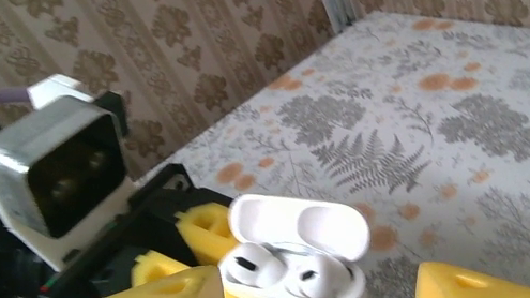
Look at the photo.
(1) By how much should the gripper move forward to bring its tips level with the white case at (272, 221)?
Solution: 0.067m
(2) Quick sanity check: is the small white plastic earbud at (253, 266) closer than 0.09m to the end effector tips? Answer yes or no.
Solution: Yes
(3) Exercise: find the lateral displacement from the fingertips to the white case.
Solution: Left by 0.018m
